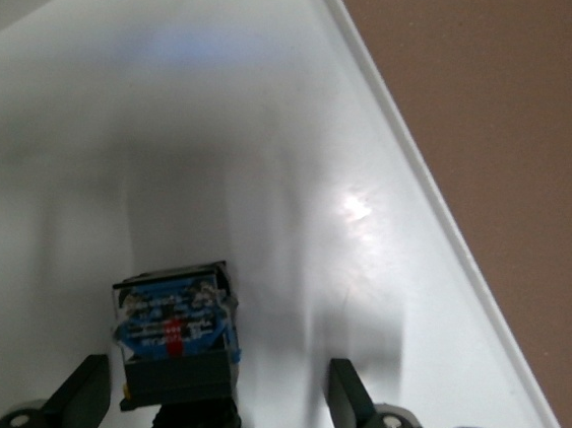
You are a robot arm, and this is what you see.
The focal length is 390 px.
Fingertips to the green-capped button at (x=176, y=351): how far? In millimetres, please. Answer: Roughly 50 mm
